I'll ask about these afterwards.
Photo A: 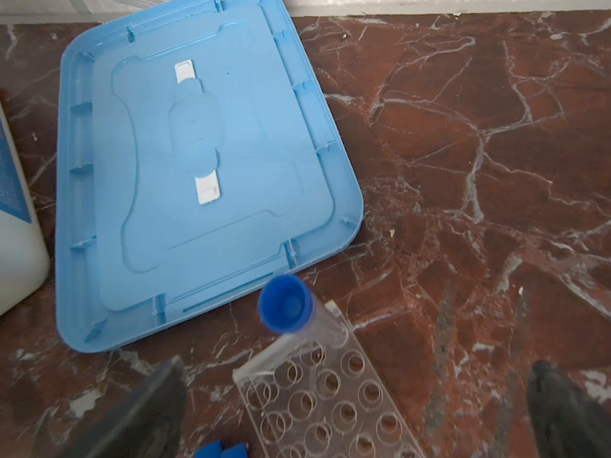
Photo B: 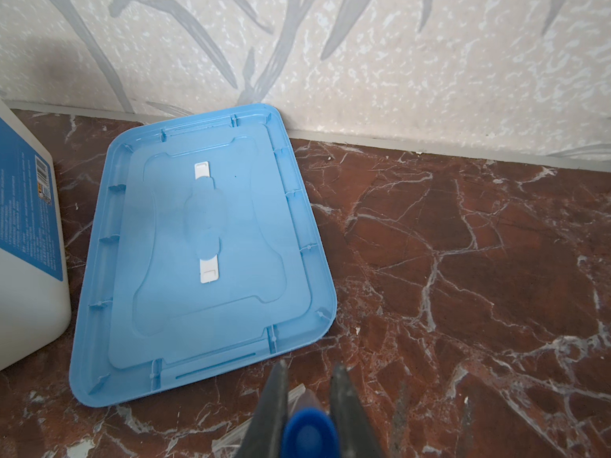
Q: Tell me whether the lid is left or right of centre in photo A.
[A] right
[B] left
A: [B] left
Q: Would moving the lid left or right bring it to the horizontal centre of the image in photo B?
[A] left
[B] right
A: [B] right
